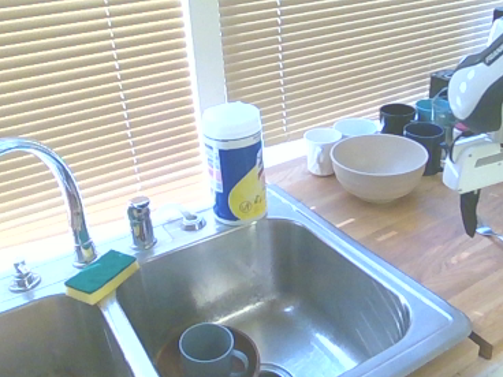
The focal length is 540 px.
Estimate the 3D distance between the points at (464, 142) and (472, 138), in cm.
1.5
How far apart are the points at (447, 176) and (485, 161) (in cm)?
6.0
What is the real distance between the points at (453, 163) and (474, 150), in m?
0.035
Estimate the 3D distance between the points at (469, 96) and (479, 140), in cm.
16.5
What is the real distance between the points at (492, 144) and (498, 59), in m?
0.221
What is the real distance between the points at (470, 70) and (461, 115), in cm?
5.8
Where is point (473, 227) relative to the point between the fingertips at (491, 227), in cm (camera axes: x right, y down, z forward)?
-4.2, -0.5, -3.3
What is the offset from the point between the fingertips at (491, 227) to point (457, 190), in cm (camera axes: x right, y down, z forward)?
-8.8, -6.9, -8.7
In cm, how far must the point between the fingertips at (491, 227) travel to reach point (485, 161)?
14.6
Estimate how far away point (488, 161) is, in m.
0.799
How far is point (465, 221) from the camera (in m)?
0.858
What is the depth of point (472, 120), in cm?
65.8
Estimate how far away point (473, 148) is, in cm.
77.4
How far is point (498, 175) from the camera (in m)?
0.813
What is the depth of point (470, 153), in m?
0.775
